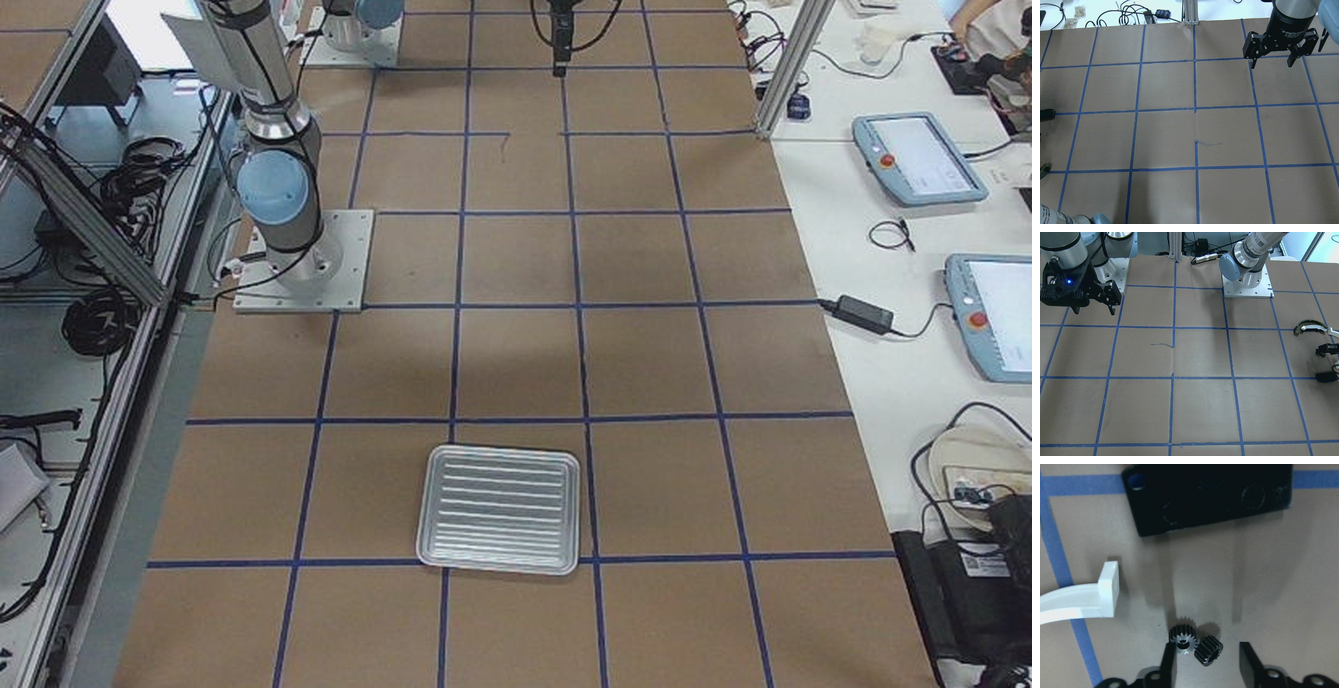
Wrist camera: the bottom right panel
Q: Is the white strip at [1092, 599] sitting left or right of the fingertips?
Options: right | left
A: left
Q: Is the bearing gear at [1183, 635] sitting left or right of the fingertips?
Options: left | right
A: left
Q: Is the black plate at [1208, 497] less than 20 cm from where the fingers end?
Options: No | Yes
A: Yes
